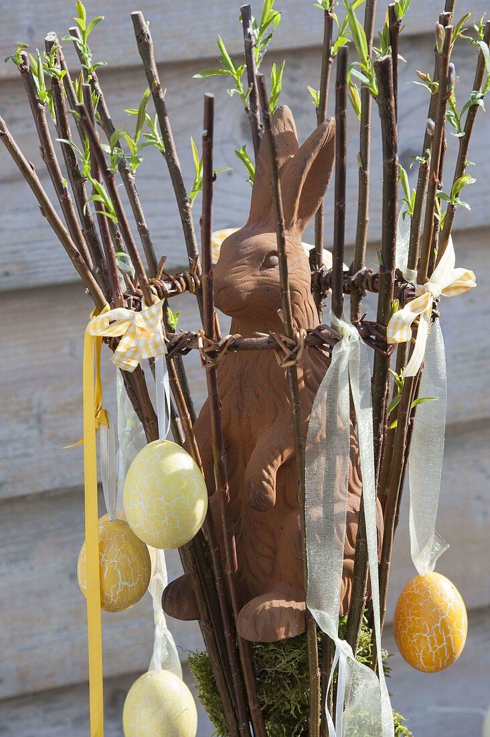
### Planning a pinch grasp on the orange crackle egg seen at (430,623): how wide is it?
1.8 inches

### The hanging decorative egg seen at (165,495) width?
1.8 inches

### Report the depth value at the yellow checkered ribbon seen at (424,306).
26.5 inches

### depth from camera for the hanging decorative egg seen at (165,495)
26.1 inches

